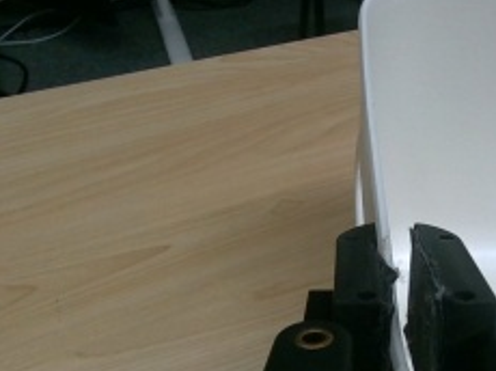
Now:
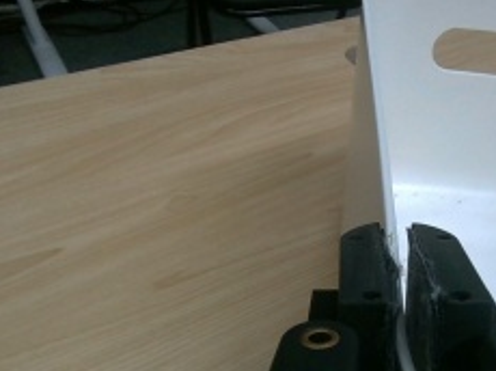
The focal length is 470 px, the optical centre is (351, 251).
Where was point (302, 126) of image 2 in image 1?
hidden
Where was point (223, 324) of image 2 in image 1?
hidden
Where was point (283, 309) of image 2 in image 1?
hidden
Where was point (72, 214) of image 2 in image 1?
[183, 210]
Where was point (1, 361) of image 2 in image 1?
[108, 356]
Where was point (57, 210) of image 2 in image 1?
[169, 204]
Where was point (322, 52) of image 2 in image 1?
hidden
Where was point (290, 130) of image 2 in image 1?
hidden
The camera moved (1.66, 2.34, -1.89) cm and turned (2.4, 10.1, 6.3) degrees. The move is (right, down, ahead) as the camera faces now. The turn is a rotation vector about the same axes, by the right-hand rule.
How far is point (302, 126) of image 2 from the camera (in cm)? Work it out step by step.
Same point in image 1: hidden, so can't triangulate
Estimated depth ≈ 37.5 cm
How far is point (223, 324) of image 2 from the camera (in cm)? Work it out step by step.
Same point in image 1: hidden, so can't triangulate
Estimated depth ≈ 24.6 cm
